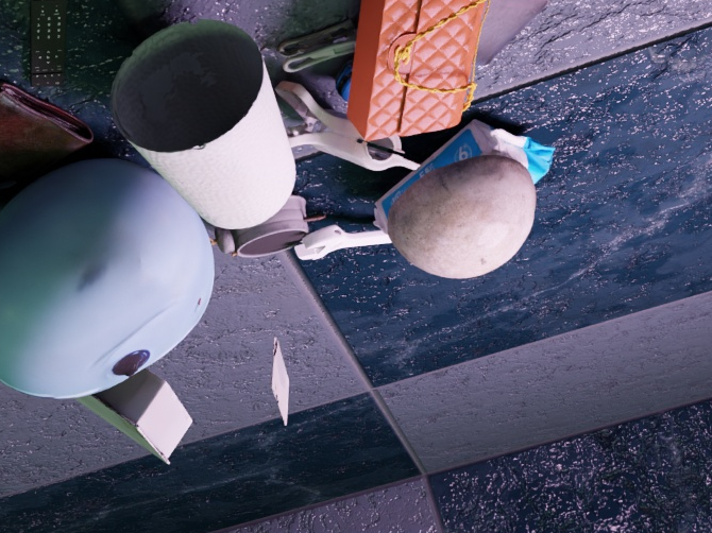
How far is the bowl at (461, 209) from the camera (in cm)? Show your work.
Opposite edges: (386, 219), (534, 218)
Real size ≈ 16.9 cm
Size in the image = √((534 − 386)² + (219 − 218)²) = 148 px
Focal length ≈ 980 px
Distance from the camera = focal length × real size ÷ size in the image = 980 × 16.9 ÷ 148 = 111.9 cm
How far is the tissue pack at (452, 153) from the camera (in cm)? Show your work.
Opposite edges: (377, 201), (554, 150)
Real size ≈ 22.1 cm
Size in the image = √((554 − 377)² + (201 − 150)²) = 184 px
Distance from the camera = focal length × real size ÷ size in the image = 980 × 22.1 ÷ 184 = 117.7 cm
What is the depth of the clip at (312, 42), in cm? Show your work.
Opposite edges: (279, 52), (355, 27)
Real size ≈ 7.5 cm
Size in the image = √((355 − 279)² + (52 − 27)²) = 80 px
Distance from the camera = focal length × real size ÷ size in the image = 980 × 7.5 ÷ 80 = 91.9 cm
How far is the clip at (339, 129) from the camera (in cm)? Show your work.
Opposite edges: (275, 88), (418, 166)
Real size ≈ 16.3 cm
Size in the image = √((418 − 275)² + (166 − 88)²) = 163 px
Distance from the camera = focal length × real size ÷ size in the image = 980 × 16.3 ÷ 163 = 98.0 cm
